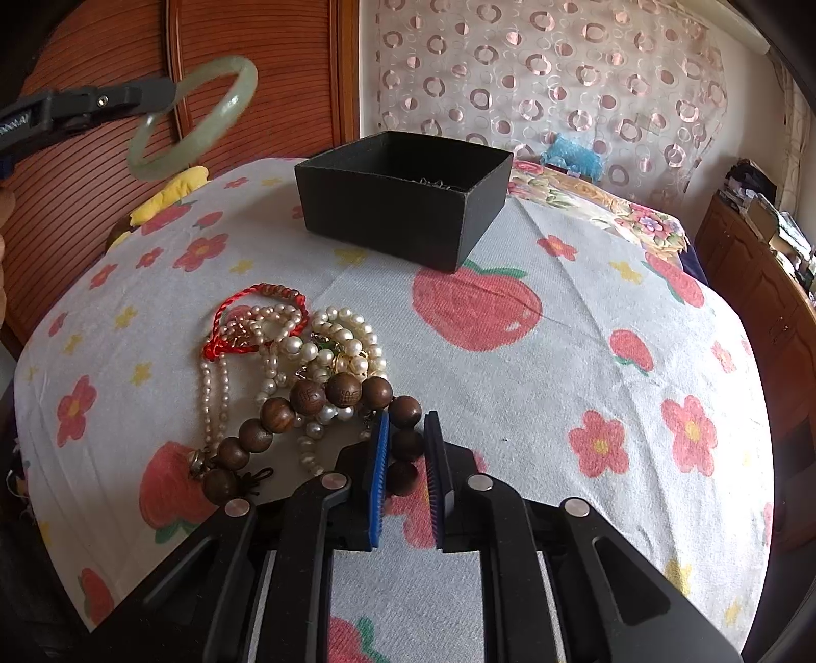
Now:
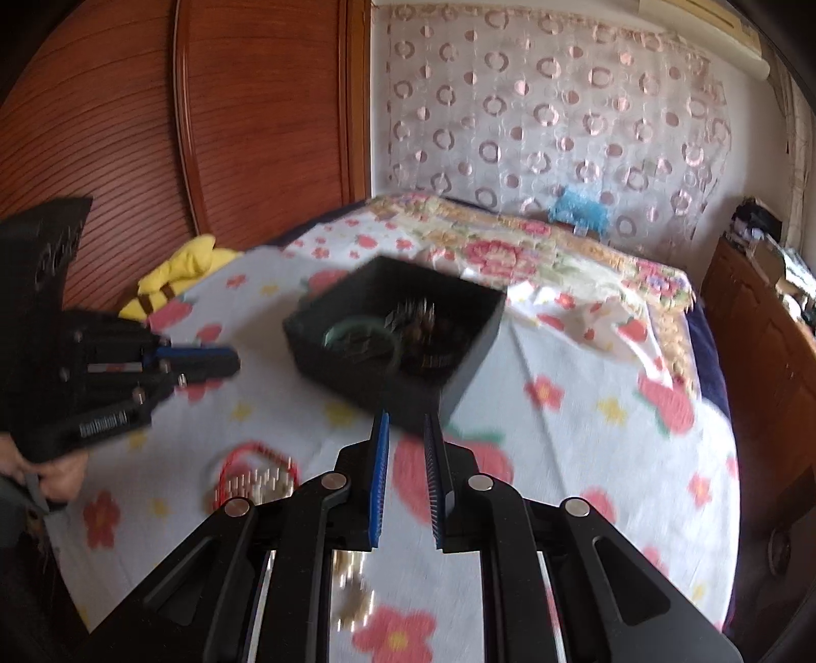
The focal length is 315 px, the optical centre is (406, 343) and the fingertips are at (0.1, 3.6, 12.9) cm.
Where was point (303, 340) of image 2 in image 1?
[314, 171]
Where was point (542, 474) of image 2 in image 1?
[569, 306]
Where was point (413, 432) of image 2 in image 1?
[431, 268]
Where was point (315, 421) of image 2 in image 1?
[324, 264]
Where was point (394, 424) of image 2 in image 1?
[410, 261]
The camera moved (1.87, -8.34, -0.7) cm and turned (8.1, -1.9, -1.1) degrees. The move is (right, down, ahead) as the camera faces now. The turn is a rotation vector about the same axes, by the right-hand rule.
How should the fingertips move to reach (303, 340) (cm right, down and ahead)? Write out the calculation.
Same point in image 1: (314, 171)
Lens distortion: too large to triangulate
Depth ≈ 20.5 cm
Right of the camera ≈ -7.0 cm
Down from the camera ≈ -0.2 cm
From the fingertips = (right, down, depth) - fingertips = (-7.0, -0.2, 20.5) - (0.1, 3.6, 12.9) = (-7.1, -3.8, 7.6) cm
Would closing now pinch that exact spot? no
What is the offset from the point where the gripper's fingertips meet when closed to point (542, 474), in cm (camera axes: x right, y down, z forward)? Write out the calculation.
Same point in image 1: (569, 306)
Lens distortion: too large to triangulate
Depth ≈ 18.4 cm
Right of the camera ≈ 9.1 cm
Down from the camera ≈ 8.7 cm
From the fingertips = (right, down, depth) - fingertips = (9.1, 8.7, 18.4) - (0.1, 3.6, 12.9) = (9.0, 5.1, 5.5) cm
Would closing now pinch that exact spot? no
